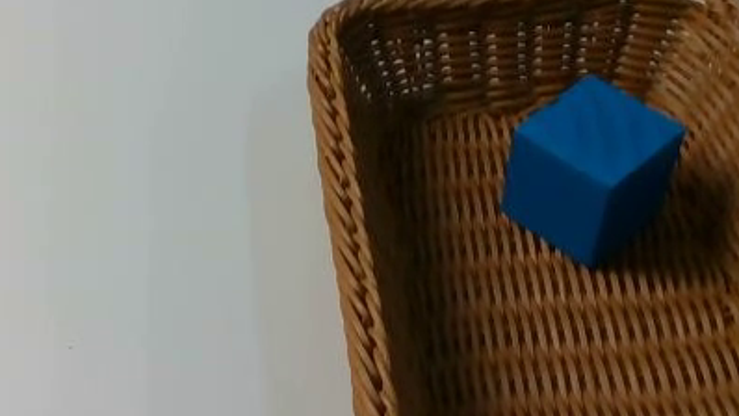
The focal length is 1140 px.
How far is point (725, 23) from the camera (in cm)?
51.7
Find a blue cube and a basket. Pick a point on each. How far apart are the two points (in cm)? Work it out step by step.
Blue cube: at (591, 168), depth: about 45.9 cm
Basket: at (344, 212), depth: about 45.2 cm
Offset in the image plane: about 10.1 cm
Depth offset = 45.9 - 45.2 = 0.7 cm
Total distance = sqrt(offset in the image plane^2 + depth offset^2) = sqrt(10.1^2 + 0.7^2) = 10.1 cm
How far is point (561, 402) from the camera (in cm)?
45.4
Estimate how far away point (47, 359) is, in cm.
49.1
